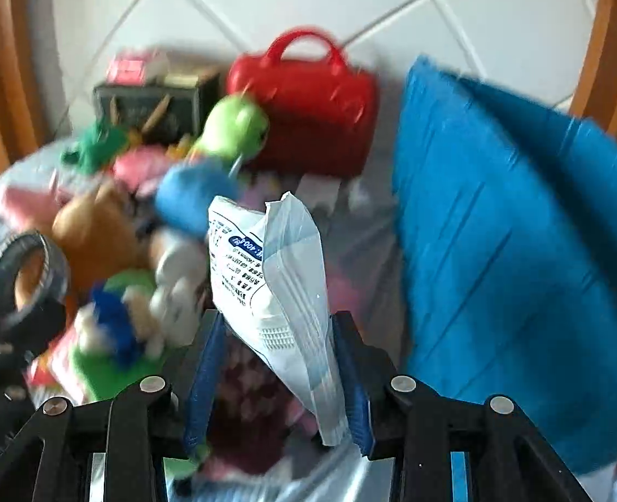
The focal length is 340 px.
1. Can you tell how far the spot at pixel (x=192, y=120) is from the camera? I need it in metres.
It's roughly 0.637 metres from the lens.
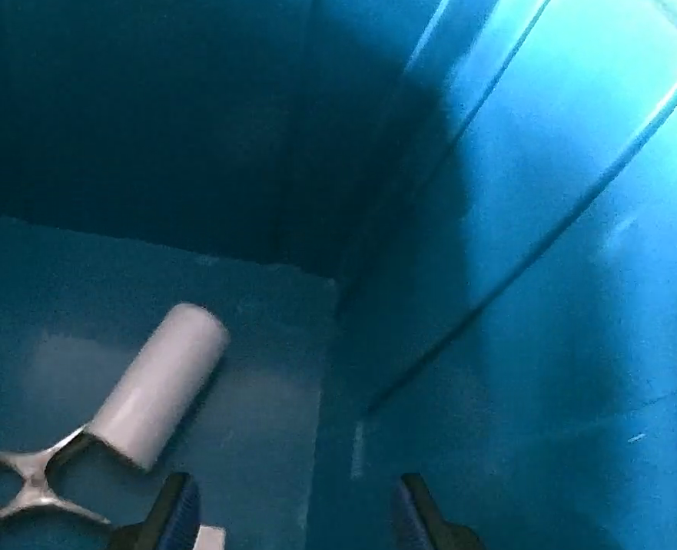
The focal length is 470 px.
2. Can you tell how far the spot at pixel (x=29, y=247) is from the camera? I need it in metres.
It's roughly 0.302 metres from the lens.
